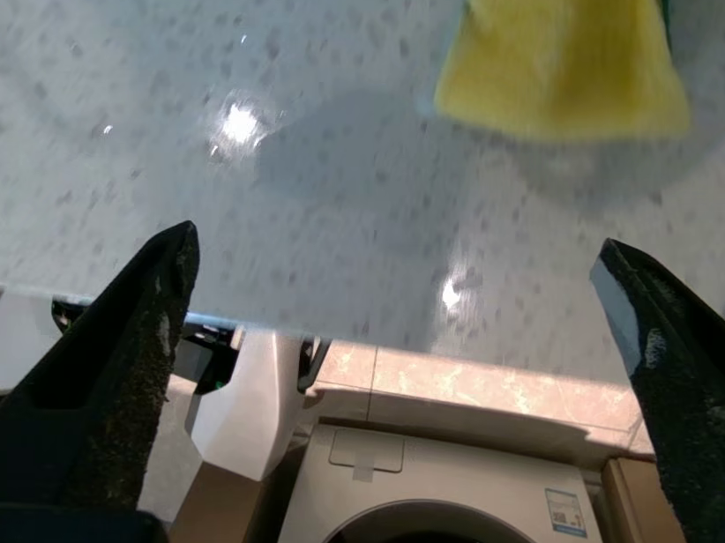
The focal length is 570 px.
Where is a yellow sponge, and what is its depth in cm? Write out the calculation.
Location: (561, 51)
Opposite edges: (450, 48), (669, 48)
Span in the image = 669 - 450 = 219 px
Real span: about 4.4 cm
Distance = focal length * real span / span in the image = 570 * 4.4 / 219 = 11.5 cm
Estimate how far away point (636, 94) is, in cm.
11.6
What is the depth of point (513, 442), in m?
1.343
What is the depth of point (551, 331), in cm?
16.8
